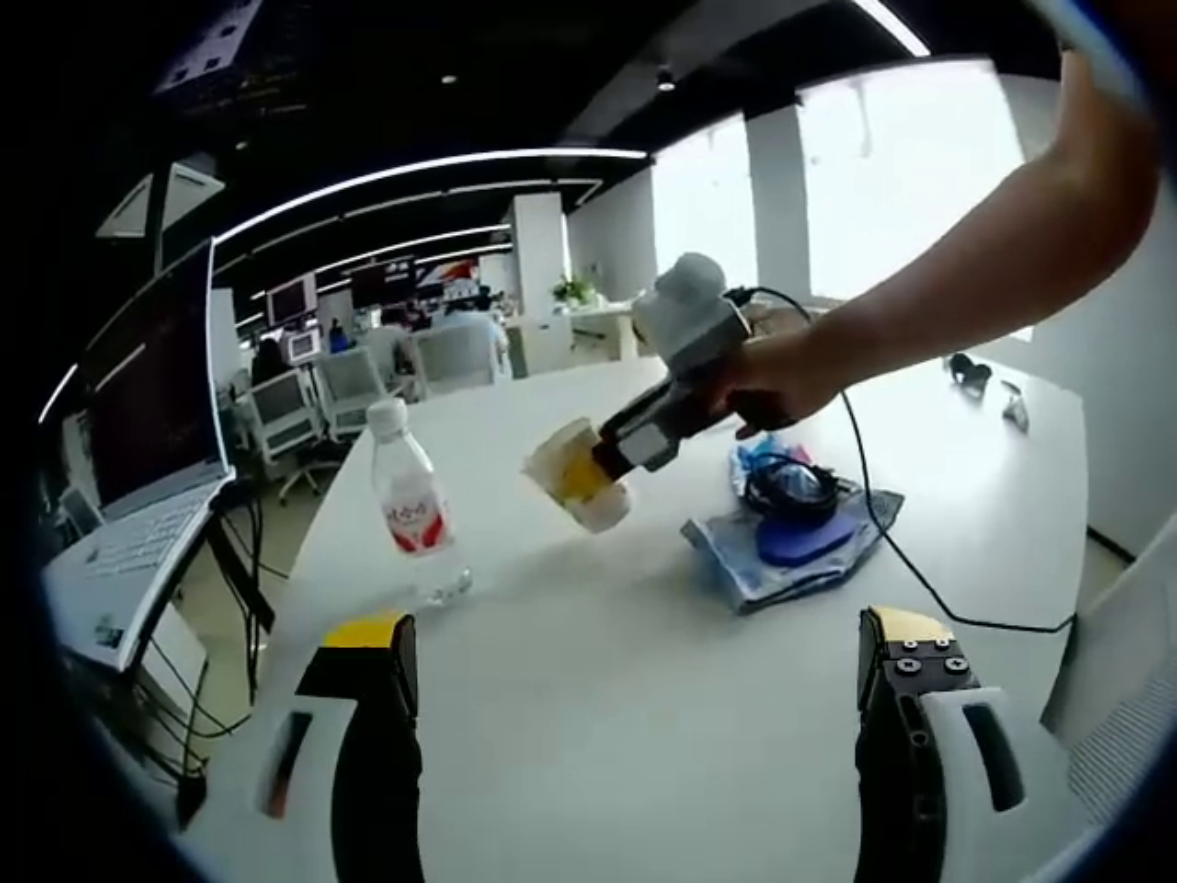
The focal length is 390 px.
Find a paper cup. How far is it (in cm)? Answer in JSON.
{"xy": [561, 464], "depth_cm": 28.9}
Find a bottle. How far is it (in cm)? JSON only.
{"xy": [407, 486], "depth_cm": 25.0}
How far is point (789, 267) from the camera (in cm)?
271.7
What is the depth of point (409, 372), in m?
2.249
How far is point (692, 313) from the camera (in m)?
0.245
